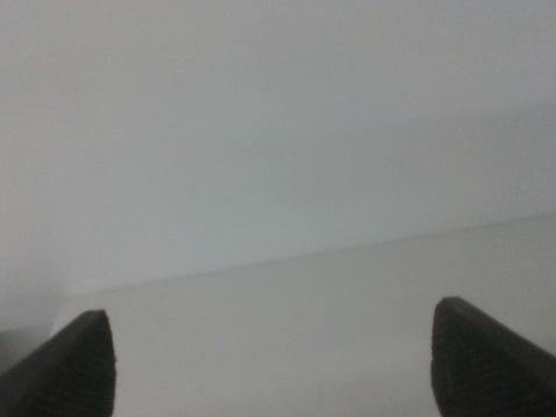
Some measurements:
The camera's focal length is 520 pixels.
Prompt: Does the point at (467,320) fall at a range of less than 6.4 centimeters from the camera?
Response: No.

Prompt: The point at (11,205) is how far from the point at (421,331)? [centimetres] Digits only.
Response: 50.6

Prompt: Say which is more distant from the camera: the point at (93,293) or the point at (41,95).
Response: point at (93,293)

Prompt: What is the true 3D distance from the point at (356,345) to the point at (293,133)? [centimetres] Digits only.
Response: 26.4

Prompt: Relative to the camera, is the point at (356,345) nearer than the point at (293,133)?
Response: Yes.

